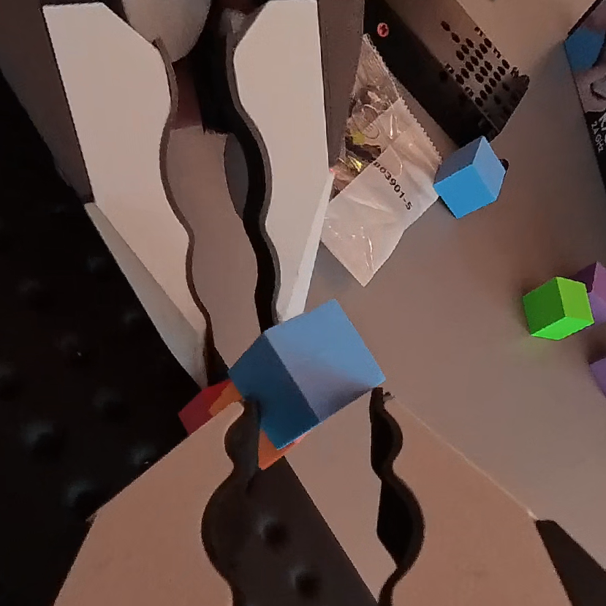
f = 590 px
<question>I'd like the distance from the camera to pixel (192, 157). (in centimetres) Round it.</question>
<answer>Around 28cm.</answer>
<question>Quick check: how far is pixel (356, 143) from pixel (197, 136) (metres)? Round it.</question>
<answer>It comes to 0.09m.</answer>
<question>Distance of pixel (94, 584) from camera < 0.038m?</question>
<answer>No.</answer>
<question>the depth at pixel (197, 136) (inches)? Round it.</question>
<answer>That's 11in.</answer>
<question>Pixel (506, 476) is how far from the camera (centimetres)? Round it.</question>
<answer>Roughly 29cm from the viewpoint.</answer>
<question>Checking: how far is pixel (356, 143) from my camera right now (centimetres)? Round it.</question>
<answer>34cm.</answer>
